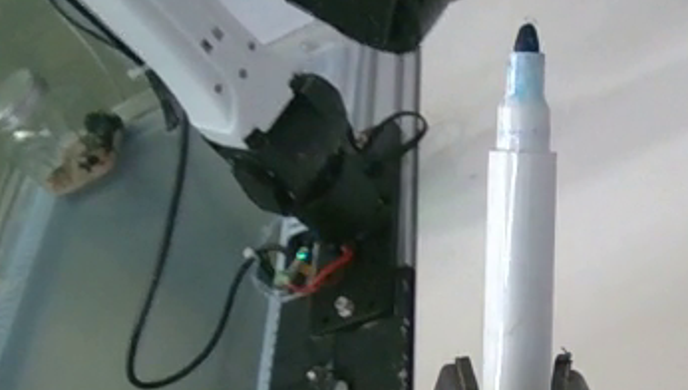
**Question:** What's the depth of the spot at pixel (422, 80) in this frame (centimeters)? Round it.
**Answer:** The camera is 78 centimeters from the spot at pixel (422, 80).

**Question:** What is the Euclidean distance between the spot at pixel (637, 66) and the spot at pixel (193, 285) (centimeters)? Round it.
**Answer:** It's about 42 centimeters.

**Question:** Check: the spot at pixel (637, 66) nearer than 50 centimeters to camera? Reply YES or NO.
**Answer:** NO.

